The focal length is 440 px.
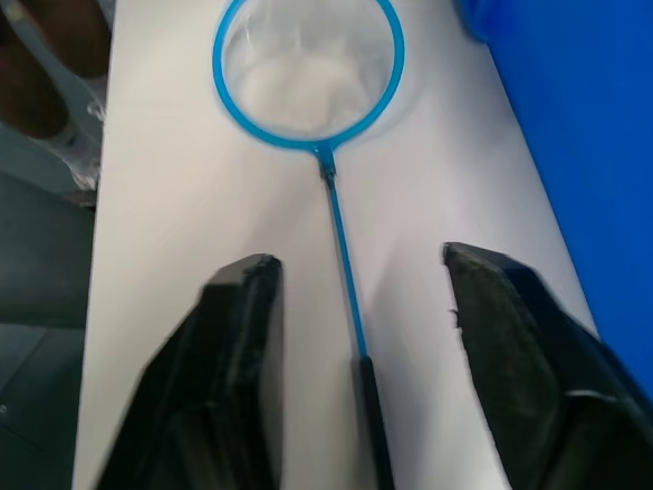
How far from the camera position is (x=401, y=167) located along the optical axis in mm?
156

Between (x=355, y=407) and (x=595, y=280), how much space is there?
0.08 meters

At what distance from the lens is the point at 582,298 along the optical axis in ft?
0.44

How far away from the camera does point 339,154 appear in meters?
0.16

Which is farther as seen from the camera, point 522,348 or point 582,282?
point 582,282

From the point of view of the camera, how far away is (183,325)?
0.233 feet

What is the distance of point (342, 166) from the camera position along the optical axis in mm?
159

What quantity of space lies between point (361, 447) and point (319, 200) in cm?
7.9

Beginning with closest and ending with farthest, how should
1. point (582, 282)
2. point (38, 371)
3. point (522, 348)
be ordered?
point (522, 348) < point (582, 282) < point (38, 371)

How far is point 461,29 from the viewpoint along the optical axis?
0.18 meters

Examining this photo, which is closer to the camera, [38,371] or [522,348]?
[522,348]

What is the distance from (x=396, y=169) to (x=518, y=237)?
0.05 m

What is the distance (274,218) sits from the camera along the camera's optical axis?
151 mm

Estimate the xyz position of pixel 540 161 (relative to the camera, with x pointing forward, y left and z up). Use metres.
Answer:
(0.141, -0.070, 0.027)

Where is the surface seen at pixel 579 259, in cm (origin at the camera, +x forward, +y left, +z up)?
(13.1, -7.7, -0.4)

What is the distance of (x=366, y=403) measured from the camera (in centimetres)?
12.1

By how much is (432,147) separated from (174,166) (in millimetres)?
95

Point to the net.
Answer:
[309, 66]
